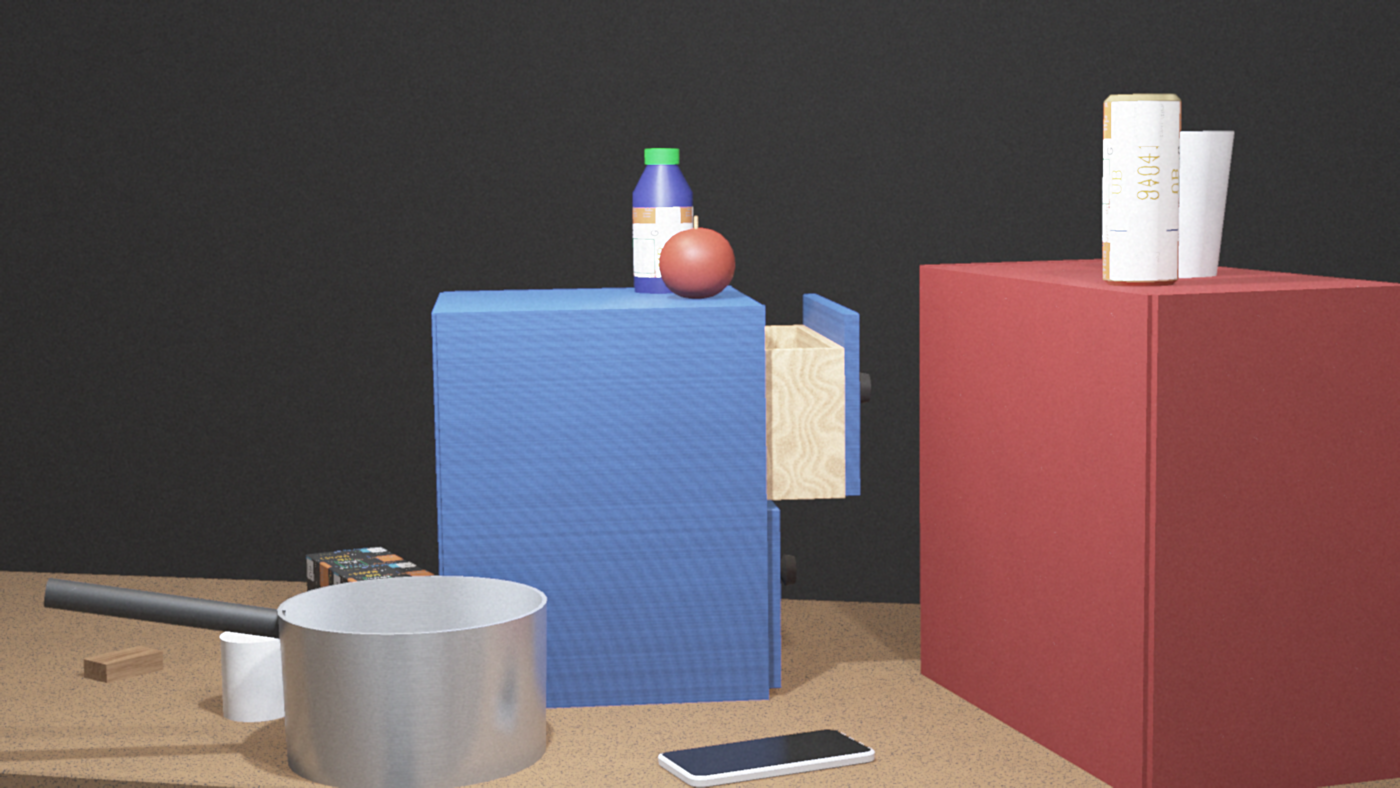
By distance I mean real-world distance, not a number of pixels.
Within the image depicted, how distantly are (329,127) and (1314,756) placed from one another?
322.2 centimetres

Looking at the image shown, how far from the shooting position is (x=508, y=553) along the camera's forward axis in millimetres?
1677

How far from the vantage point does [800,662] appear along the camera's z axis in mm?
1835

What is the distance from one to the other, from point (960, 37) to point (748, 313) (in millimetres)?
2656

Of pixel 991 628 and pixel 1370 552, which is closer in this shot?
pixel 1370 552

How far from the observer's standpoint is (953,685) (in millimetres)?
1723

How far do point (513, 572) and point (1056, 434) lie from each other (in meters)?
0.45

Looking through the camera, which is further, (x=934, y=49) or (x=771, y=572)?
(x=934, y=49)

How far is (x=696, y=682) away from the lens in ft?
5.59

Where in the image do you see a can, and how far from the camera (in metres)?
(1141, 190), 1.454 metres

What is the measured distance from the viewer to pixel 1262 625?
143.2 cm

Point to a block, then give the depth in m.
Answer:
(123,664), 1.808 m

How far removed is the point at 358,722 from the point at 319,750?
44 mm

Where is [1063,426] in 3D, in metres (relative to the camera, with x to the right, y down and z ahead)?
(0.264, 0.024, 1.511)

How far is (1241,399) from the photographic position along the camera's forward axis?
1408 mm

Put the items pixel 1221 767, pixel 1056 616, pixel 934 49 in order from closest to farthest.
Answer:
pixel 1221 767 → pixel 1056 616 → pixel 934 49

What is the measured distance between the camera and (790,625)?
197.7 cm

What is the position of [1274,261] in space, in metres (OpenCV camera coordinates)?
(1.158, -0.267, 4.199)

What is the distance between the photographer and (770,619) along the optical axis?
5.620ft
